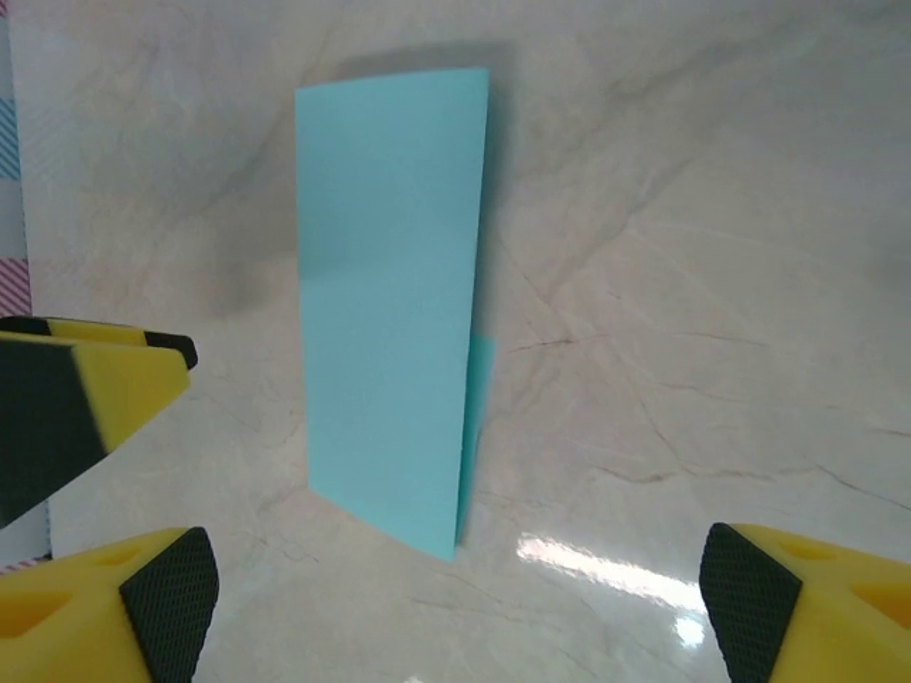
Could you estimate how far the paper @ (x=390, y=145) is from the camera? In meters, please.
0.228 meters
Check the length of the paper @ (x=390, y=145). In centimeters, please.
19.8 centimeters
